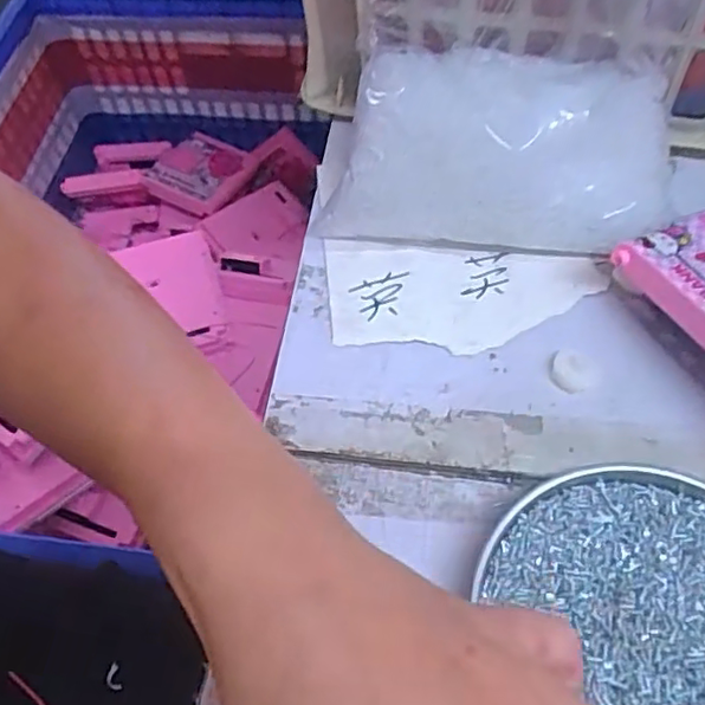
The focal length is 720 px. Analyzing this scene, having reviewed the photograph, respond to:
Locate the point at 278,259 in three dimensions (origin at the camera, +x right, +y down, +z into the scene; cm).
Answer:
(-9.5, -12.0, 92.4)

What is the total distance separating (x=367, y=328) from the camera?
0.379 metres

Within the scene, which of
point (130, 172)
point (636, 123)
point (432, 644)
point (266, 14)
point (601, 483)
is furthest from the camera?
point (130, 172)

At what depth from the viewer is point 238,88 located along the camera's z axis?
44.04 inches

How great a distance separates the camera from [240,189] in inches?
45.30

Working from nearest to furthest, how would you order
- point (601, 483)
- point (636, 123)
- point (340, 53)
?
point (601, 483), point (636, 123), point (340, 53)

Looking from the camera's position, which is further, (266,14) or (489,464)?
(266,14)

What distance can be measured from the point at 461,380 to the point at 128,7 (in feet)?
3.057

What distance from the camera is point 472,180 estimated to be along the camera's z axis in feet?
1.197

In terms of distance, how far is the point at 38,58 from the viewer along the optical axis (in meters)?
1.083

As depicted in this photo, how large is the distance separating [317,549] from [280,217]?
0.915 metres

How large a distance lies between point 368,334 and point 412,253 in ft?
0.194

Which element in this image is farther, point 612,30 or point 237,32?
point 237,32

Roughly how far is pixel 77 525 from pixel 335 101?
1.591 ft

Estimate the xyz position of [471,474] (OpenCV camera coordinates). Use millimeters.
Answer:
(55, 57, 335)

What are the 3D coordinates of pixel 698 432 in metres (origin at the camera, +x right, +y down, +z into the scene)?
(0.162, 0.037, 0.336)

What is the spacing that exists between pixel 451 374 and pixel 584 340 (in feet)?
0.233

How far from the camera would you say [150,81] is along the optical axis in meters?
1.130

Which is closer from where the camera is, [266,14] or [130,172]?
[266,14]

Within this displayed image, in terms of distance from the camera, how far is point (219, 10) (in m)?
1.004

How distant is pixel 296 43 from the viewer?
3.353ft

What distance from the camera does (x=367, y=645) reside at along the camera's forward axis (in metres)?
0.189

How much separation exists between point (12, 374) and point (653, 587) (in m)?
0.268
